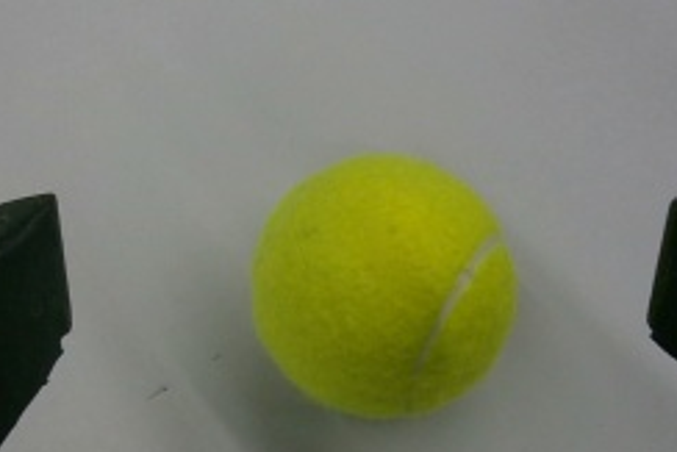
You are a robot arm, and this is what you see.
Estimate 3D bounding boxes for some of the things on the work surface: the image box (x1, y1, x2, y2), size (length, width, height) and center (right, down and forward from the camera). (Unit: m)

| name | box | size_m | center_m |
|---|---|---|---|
| yellow tennis ball | [252, 155, 516, 419] | [0.056, 0.055, 0.066] | [0.007, 0.021, 0.157] |

